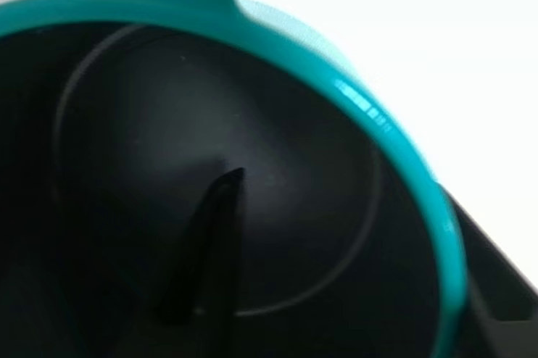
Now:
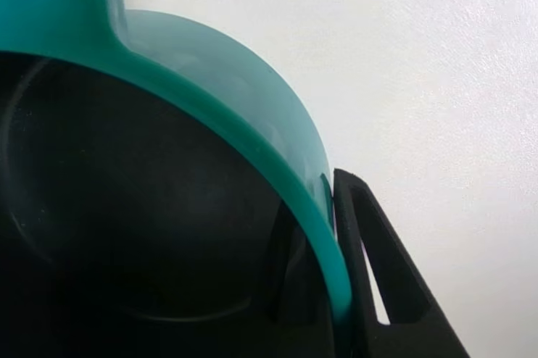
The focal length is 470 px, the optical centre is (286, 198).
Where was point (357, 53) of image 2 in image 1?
hidden
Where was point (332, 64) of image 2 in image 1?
hidden
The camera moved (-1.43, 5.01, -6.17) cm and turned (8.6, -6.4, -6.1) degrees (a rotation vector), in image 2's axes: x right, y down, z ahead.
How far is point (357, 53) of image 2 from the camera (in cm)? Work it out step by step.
Match in image 1: hidden, so can't triangulate
Depth ~ 19.7 cm
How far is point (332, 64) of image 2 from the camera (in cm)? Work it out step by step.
Match in image 1: hidden, so can't triangulate
Depth ~ 20.0 cm
